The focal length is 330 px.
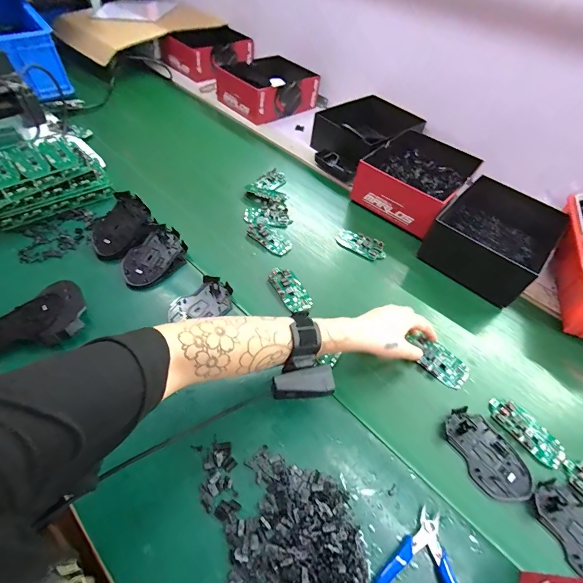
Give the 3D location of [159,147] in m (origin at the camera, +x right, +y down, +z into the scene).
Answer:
(-0.417, -0.455, 1.036)

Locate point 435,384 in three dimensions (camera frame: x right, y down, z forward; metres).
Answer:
(0.212, 0.136, 0.481)

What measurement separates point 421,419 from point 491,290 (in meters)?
0.27

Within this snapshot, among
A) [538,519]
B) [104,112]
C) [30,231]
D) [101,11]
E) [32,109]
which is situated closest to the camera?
[538,519]

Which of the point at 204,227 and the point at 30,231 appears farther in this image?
the point at 204,227

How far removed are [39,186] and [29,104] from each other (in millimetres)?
297

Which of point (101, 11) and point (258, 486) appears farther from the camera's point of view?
point (101, 11)

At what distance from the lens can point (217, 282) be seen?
21.19 inches

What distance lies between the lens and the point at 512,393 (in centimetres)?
48.2

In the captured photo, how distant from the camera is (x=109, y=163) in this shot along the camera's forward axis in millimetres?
866

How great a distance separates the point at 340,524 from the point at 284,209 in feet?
1.77

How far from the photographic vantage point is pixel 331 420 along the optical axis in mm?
425

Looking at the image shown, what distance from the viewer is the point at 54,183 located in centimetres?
60.0

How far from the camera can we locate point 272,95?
2.818ft

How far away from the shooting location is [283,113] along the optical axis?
93.7 cm

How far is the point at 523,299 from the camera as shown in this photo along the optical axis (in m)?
0.61

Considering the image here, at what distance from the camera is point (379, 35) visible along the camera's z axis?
1106 mm

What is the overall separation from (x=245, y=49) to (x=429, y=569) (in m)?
1.34

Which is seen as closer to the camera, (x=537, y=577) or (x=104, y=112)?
(x=537, y=577)

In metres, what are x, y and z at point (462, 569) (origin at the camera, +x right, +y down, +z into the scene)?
(0.184, 0.299, 0.352)

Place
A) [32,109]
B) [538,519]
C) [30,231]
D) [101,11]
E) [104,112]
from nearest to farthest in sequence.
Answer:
1. [538,519]
2. [30,231]
3. [32,109]
4. [104,112]
5. [101,11]

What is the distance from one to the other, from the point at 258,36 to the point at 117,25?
0.47 meters

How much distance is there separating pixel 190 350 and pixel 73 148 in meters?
0.57
